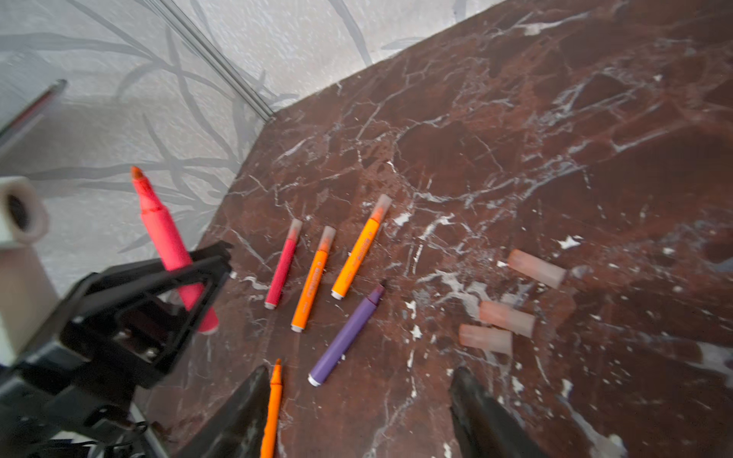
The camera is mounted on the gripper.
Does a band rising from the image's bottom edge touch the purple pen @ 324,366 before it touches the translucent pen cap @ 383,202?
yes
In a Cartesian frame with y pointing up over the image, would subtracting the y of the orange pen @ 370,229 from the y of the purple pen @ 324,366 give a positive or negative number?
negative
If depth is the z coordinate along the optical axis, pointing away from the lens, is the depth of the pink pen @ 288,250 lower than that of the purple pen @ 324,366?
no
